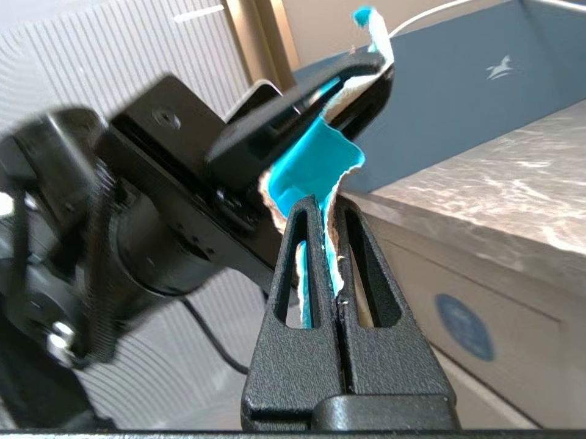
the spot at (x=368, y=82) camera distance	0.147 m.
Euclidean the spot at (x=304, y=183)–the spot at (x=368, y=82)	0.046 m.
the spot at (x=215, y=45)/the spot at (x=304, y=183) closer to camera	The spot at (x=304, y=183).
